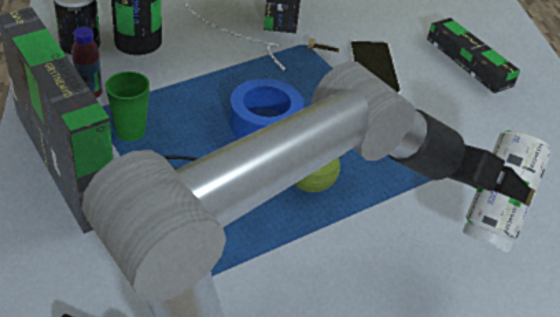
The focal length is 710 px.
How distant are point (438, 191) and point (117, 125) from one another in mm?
489

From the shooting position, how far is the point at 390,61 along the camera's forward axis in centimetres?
128.4

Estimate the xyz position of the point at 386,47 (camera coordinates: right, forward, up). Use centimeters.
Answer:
(19.4, 131.4, 20.4)

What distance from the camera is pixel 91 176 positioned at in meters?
0.891

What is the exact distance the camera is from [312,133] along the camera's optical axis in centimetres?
62.0

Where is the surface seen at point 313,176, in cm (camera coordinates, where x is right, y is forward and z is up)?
(4.6, 100.2, -2.4)

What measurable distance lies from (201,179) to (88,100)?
0.404 metres

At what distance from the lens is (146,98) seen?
1042mm

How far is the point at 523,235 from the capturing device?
3.381 ft

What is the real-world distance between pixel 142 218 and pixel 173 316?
12.2 centimetres

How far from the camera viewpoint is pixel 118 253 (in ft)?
1.532

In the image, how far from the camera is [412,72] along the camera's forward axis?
128.2cm

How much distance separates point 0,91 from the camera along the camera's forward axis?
235.3cm

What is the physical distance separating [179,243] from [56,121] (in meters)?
0.465
